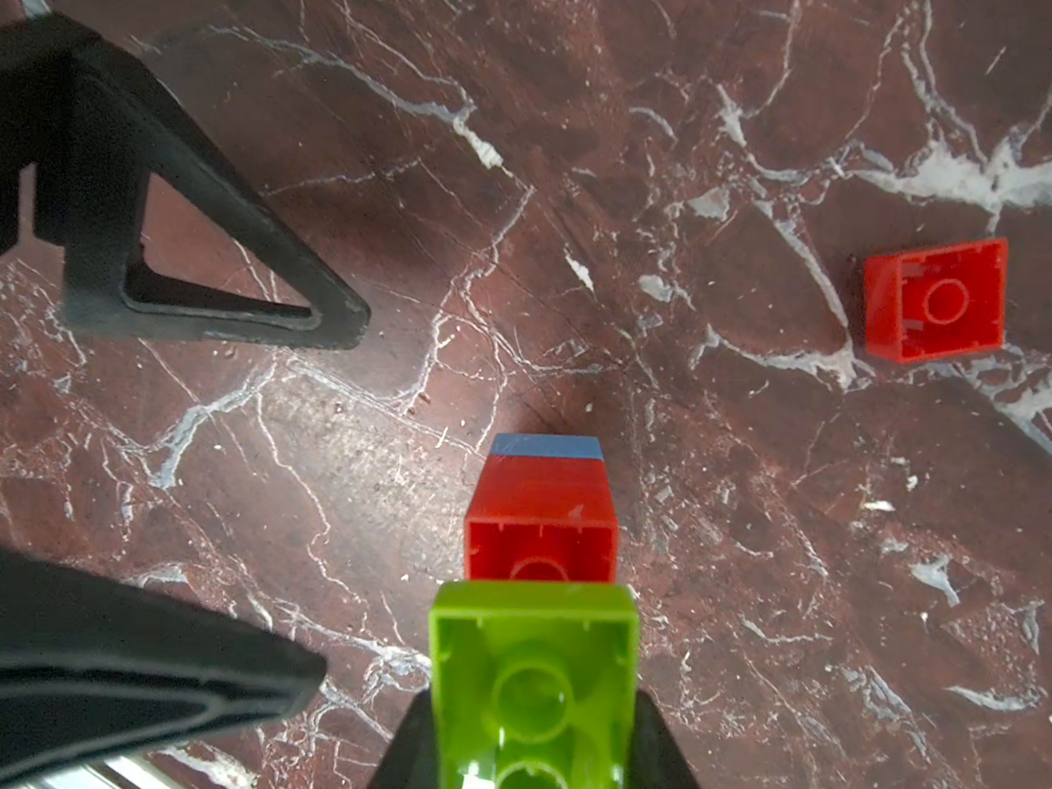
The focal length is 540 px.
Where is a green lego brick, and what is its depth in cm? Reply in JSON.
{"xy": [533, 647], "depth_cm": 8.2}
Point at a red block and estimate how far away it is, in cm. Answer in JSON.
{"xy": [932, 292], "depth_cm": 17.1}
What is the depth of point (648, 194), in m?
0.187
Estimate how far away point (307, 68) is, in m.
0.183
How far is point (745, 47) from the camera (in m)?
0.175
